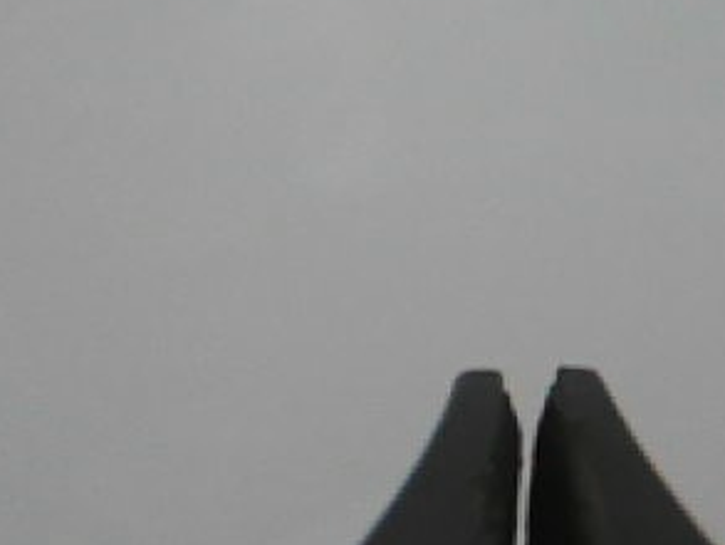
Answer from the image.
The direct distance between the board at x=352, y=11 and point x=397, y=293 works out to 6.7cm.
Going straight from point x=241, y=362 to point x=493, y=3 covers 10.4cm.
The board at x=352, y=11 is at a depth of 28.6cm.
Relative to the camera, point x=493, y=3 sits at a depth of 29.6cm.
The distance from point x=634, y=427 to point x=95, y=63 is 15.7cm.
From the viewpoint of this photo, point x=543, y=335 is 30.3cm away.
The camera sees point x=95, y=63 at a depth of 27.0cm.
